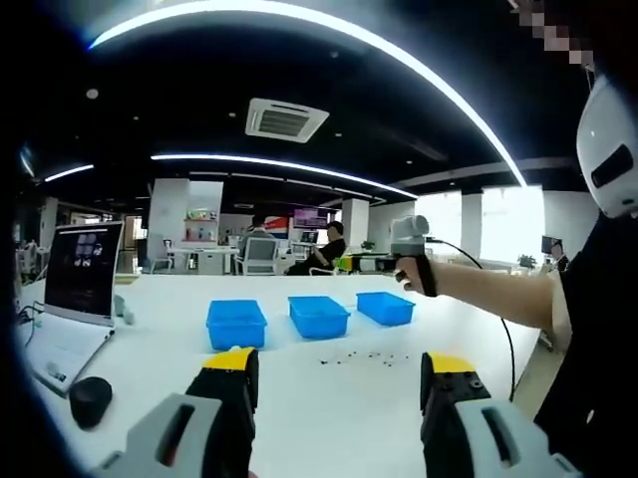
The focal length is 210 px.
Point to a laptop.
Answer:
(79, 284)

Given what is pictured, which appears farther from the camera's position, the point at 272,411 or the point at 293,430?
the point at 272,411

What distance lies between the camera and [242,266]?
2623mm

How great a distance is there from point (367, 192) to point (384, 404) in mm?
5151

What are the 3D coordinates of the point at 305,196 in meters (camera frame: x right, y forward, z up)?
(-0.726, 5.267, 1.595)

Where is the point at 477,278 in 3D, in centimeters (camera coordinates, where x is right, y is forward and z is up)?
(22.9, 27.7, -3.3)

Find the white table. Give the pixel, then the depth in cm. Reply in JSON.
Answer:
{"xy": [299, 398], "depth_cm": 23.7}

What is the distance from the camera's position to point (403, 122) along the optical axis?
7.223 ft

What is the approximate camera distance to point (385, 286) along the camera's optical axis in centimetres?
108.9

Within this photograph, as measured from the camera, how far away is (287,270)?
2808 millimetres

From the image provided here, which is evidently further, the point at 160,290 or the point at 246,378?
the point at 160,290

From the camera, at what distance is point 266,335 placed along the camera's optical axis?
16.81 inches

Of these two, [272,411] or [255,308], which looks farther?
[255,308]

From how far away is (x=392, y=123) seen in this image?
2.270 m

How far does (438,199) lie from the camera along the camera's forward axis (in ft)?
14.953

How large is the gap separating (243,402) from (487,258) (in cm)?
483.7

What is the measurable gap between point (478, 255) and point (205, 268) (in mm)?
5161

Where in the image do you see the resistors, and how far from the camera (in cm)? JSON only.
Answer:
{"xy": [355, 353], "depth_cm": 38.2}

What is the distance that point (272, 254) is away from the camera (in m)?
2.818

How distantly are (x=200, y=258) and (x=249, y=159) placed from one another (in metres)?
1.967
